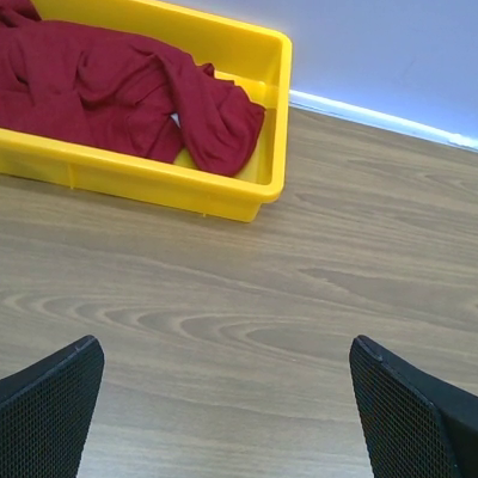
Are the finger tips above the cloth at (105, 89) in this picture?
no

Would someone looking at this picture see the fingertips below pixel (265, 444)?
no

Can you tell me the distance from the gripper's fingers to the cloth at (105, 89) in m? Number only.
0.416

